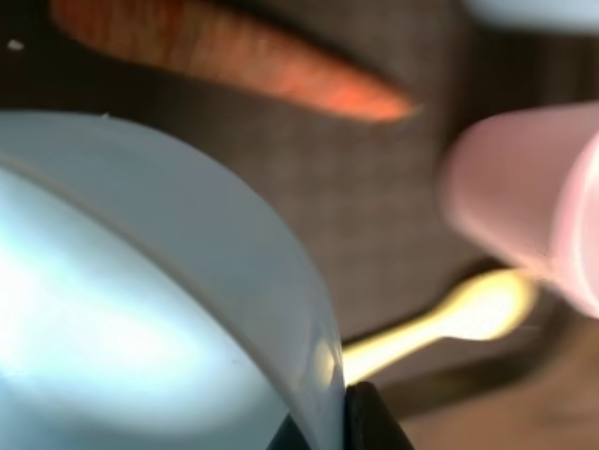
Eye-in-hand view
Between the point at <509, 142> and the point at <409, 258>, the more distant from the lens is the point at <409, 258>.
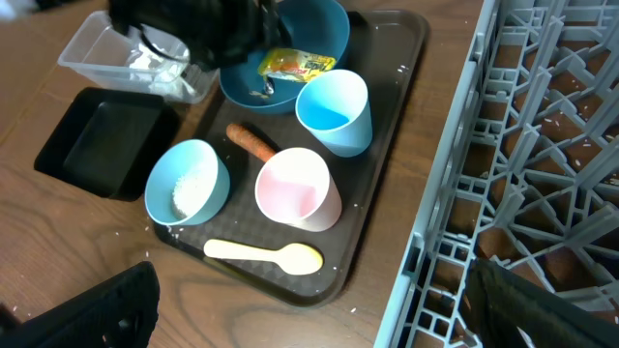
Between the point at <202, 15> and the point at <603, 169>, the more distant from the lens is the point at <202, 15>.
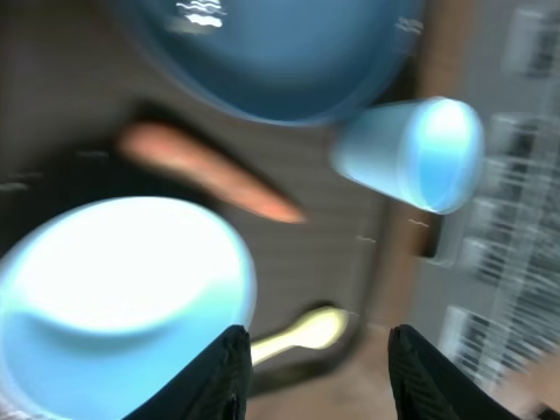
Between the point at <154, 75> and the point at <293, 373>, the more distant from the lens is the point at <293, 373>.
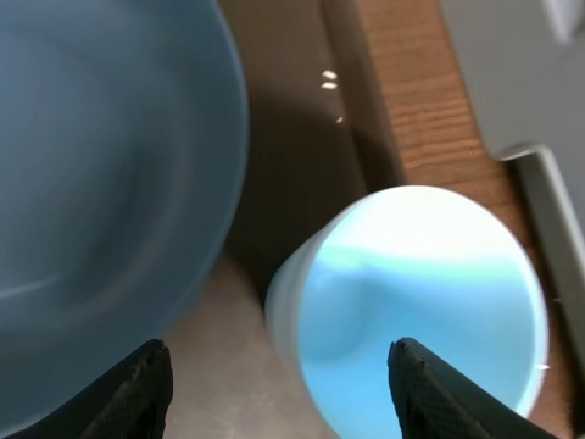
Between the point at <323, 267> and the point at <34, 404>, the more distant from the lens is the point at <323, 267>.
